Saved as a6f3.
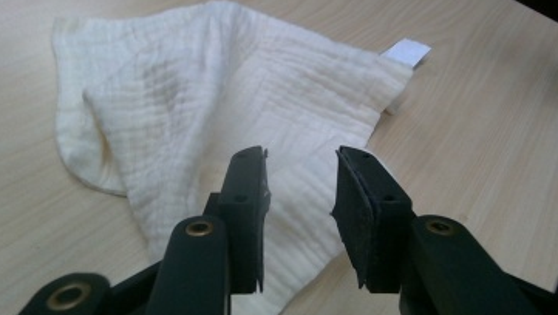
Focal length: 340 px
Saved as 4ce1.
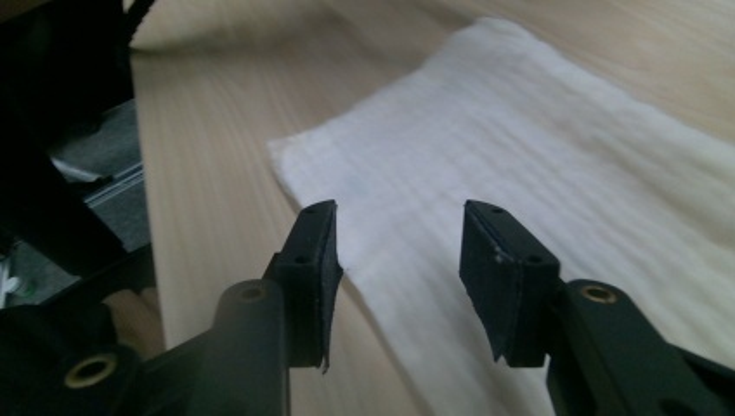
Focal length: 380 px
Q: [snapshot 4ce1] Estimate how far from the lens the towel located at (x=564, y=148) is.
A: 15.7 cm
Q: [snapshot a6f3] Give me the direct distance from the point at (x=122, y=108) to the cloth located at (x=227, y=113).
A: 6.9 cm
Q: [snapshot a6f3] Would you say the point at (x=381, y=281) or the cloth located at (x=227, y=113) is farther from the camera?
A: The cloth located at (x=227, y=113)
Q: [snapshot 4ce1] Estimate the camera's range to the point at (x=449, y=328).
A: 12.7 cm
